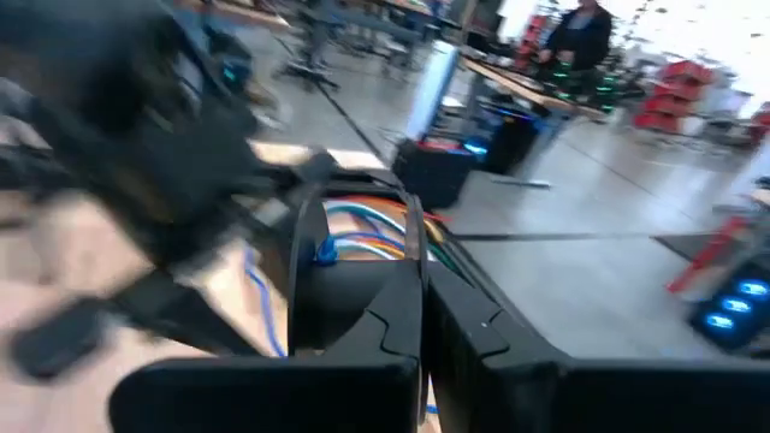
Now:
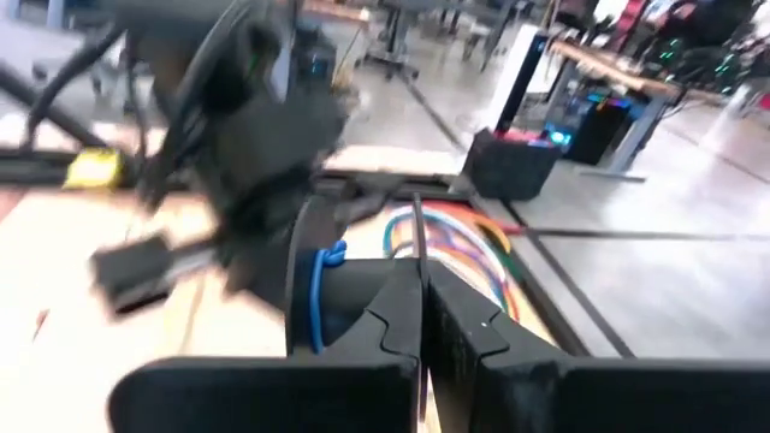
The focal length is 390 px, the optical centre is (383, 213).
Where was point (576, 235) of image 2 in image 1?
[494, 238]
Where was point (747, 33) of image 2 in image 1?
[618, 62]
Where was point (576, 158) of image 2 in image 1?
[487, 168]
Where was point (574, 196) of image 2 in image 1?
[490, 203]
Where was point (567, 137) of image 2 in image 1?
[481, 147]
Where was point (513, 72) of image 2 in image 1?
[432, 86]
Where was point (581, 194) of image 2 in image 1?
[495, 200]
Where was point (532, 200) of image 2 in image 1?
[451, 207]
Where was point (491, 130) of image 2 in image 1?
[413, 141]
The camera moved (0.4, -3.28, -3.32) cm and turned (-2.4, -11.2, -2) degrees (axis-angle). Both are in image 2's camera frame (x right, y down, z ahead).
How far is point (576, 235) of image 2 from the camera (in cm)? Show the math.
In image 1: (494, 238)
Lens distortion: small
Without the rotation = (494, 238) rotated by (2.4, 11.2, 2) degrees = (581, 228)
Parallax in y = 228 - 235 = -7 px, too small to triangulate
Depth by eye: about 224.3 cm
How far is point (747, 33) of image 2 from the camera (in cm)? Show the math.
In image 1: (618, 62)
Lens distortion: small
Without the rotation = (618, 62) rotated by (2.4, 11.2, 2) degrees = (751, 28)
Parallax in y = 28 - 33 = -5 px, too small to triangulate
Depth by eye: about 255.5 cm
